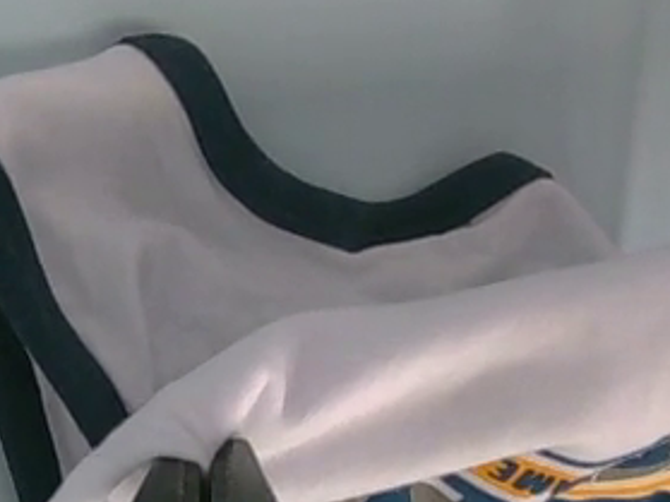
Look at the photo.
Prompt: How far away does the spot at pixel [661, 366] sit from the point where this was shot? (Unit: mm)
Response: 184 millimeters from the camera.

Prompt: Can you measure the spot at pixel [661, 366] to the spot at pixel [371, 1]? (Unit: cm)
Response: Approximately 14.4 centimeters.

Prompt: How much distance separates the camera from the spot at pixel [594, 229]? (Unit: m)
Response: It's about 0.325 meters away.

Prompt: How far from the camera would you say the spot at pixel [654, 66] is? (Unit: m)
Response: Roughly 0.366 meters.

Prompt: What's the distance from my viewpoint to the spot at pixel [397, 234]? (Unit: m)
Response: About 0.292 meters.

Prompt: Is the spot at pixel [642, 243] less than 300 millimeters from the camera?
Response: no

